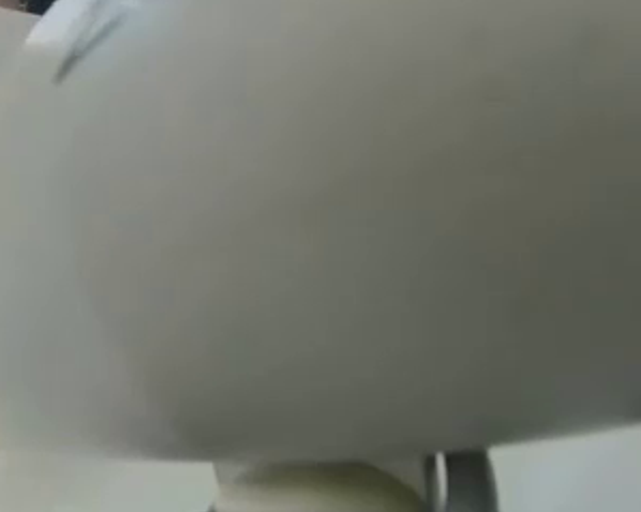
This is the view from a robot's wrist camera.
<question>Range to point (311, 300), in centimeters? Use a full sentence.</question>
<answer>The distance between the lens and point (311, 300) is 3.9 centimeters.</answer>
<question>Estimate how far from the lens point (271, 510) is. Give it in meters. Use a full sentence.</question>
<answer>Point (271, 510) is at a depth of 0.048 meters.</answer>
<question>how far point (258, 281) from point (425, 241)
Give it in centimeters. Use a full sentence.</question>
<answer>The 3D distance between point (258, 281) and point (425, 241) comes to 2.0 centimeters.</answer>
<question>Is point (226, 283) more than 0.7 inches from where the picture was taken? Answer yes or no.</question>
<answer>Yes</answer>
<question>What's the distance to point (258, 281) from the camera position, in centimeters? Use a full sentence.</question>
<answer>Point (258, 281) is at a depth of 4.0 centimeters.</answer>
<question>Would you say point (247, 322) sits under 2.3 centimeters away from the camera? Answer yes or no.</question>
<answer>No</answer>
